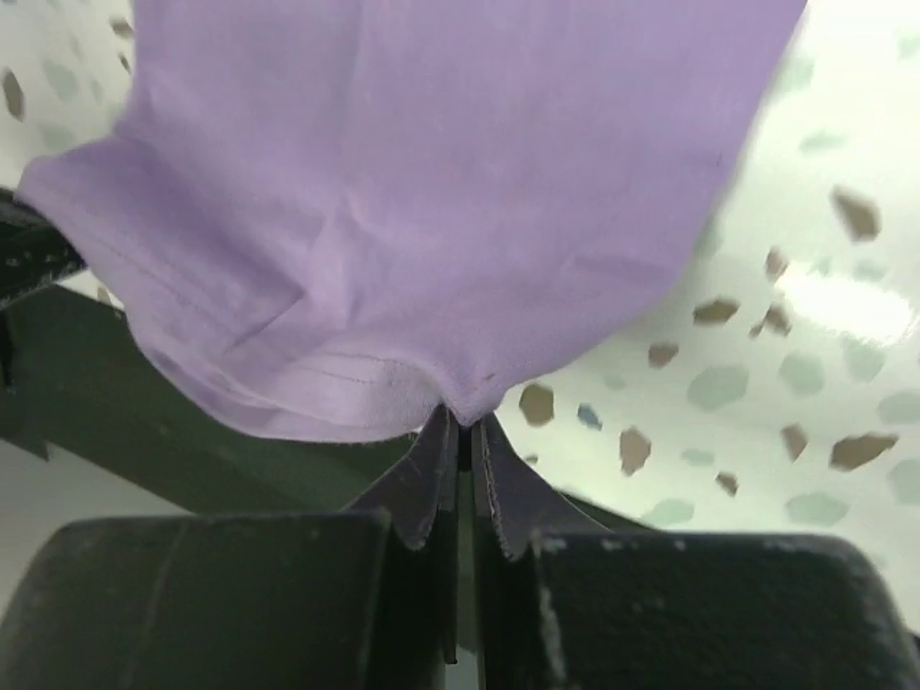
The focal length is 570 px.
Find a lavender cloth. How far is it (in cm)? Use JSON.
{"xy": [360, 214], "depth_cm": 20.7}
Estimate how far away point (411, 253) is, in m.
0.204
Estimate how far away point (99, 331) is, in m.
0.292
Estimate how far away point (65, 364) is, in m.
0.310
